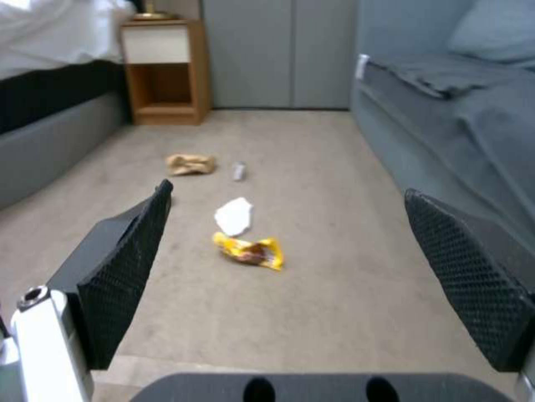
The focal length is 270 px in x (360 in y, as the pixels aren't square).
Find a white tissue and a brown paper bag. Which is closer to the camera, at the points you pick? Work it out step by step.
White tissue: pixel (234, 215), depth ≈ 86.0 cm
Brown paper bag: pixel (190, 164), depth ≈ 108.9 cm
Compare the depths: 86.0 < 108.9
Closer: white tissue
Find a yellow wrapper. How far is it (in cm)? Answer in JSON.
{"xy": [248, 252], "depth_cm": 70.2}
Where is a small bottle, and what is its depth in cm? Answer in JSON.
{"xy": [238, 171], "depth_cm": 106.0}
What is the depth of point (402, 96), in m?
0.863
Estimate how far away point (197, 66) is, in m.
1.514
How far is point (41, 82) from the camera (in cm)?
102.2
